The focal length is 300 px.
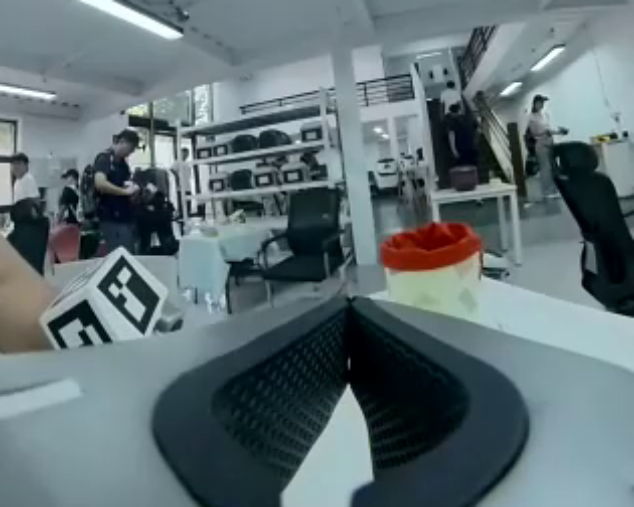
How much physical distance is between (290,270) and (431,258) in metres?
1.828

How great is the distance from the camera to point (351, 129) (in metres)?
3.269

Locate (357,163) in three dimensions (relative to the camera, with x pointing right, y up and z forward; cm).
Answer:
(45.7, 100.9, 335.7)

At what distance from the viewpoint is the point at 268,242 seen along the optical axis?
2392mm

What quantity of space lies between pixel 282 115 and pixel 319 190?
4.021 feet

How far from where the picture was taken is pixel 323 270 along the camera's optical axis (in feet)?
7.110

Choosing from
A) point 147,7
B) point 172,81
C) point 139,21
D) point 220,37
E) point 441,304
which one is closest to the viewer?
point 441,304

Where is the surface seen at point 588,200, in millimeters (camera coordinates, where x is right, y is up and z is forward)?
(1190, 144, 1041)

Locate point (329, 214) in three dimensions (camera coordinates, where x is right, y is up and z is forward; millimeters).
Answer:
(93, 306, 2427)

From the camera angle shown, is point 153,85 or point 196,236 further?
point 153,85

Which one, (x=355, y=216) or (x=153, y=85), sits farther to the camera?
(x=153, y=85)

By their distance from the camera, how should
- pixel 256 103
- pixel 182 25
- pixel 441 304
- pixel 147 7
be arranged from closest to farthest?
pixel 441 304 → pixel 147 7 → pixel 182 25 → pixel 256 103

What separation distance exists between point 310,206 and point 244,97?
382.7 centimetres

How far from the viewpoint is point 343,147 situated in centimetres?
331.5

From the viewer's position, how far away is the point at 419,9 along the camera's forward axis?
99.74 inches

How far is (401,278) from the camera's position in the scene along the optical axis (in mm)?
545

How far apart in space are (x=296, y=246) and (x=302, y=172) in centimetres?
108.4

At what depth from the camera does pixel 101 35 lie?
2.407 meters

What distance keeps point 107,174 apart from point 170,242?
1413 millimetres

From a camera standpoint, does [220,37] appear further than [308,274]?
Yes

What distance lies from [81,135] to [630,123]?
8463 millimetres

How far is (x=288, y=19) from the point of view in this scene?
104.99 inches

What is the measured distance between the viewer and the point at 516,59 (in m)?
3.583
